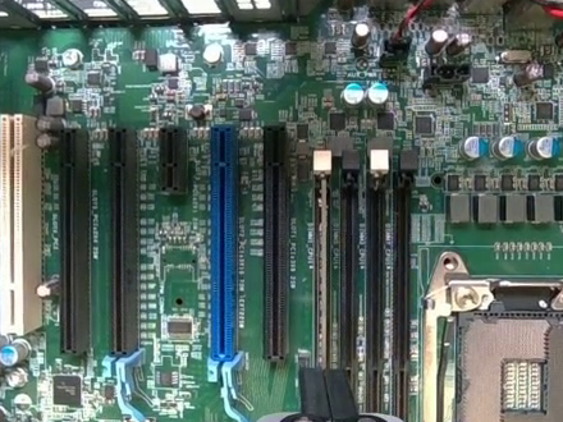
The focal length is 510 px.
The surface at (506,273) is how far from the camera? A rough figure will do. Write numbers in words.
Nineteen centimetres.
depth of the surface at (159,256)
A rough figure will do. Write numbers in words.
Twenty-one centimetres.
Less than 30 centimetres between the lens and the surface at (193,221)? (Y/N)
Y.
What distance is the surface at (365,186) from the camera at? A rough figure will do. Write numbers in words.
Twenty centimetres.
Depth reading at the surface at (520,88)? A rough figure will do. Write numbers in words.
Nineteen centimetres.
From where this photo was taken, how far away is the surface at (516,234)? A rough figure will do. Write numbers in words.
Nineteen centimetres.
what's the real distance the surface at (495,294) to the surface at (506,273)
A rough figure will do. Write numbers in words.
One centimetre.
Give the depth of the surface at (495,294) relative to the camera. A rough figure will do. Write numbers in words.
Nineteen centimetres.
